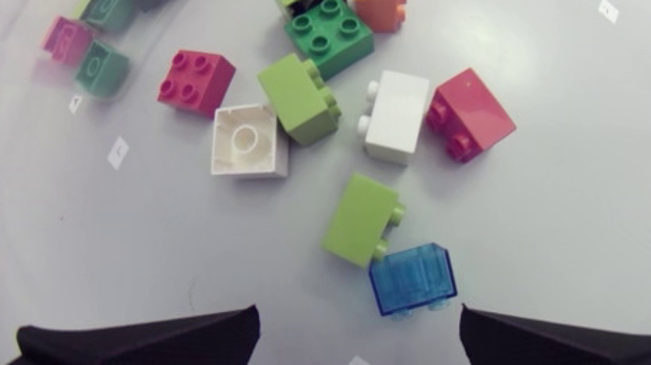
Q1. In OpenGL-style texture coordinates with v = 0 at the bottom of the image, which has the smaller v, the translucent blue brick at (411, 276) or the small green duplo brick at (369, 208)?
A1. The translucent blue brick

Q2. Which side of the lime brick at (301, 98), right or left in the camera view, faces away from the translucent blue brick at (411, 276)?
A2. Left

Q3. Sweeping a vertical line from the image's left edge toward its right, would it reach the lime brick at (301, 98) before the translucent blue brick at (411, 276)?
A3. Yes

